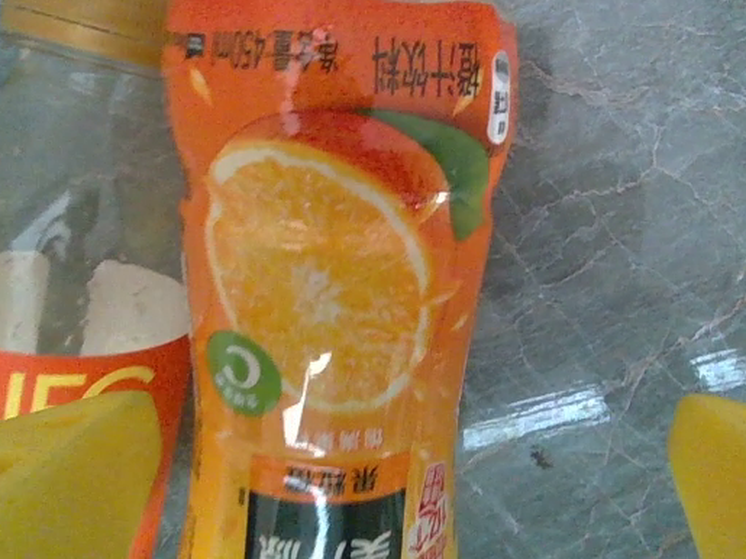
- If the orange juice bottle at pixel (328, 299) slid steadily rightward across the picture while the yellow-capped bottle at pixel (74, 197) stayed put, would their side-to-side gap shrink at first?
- no
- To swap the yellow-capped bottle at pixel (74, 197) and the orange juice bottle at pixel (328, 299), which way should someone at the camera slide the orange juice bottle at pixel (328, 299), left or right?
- left
